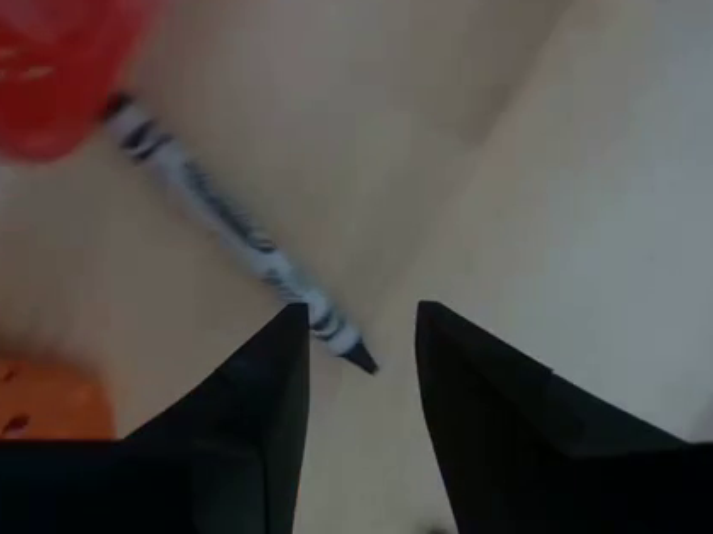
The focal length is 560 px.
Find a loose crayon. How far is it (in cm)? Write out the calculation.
Position in the image: (232, 237)
Endpoints: (107, 104), (375, 372)
Apparent span = sqrt((375 - 107)^2 + (372 - 104)^2) = 379 px
True span: about 9.3 cm
Depth = focal length * true span / apparent span = 560 * 9.3 / 379 = 13.7 cm
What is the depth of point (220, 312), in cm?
13.6
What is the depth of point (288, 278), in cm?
13.7
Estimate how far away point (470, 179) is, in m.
0.142
